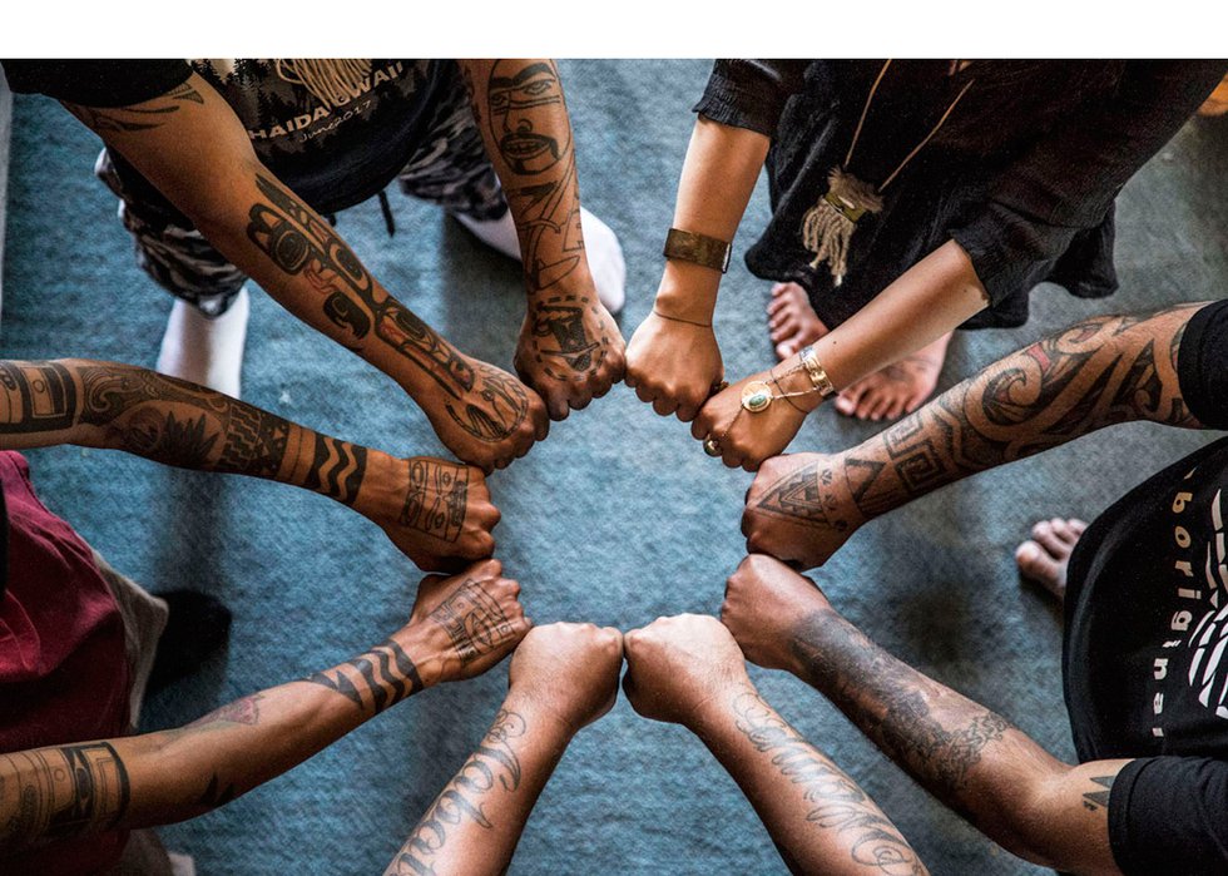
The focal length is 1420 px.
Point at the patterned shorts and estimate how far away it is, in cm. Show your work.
Pixel: (421, 178)
Opposite edges: (139, 257), (485, 156)
Size in pixels = √((485 - 139)² + (257 - 156)²) = 360 px
Actual size ≈ 38.0 cm
Depth = focal length × actual size / size in pixels = 1420 × 38.0 / 360 = 149.9 cm
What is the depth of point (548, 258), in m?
1.46
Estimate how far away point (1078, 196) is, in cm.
132.6
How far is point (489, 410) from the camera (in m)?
1.46
